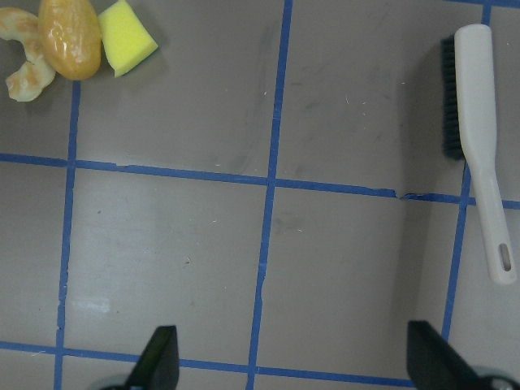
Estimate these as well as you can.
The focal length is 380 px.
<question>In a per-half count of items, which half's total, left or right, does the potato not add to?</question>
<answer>right</answer>
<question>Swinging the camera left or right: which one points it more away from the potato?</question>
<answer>right</answer>
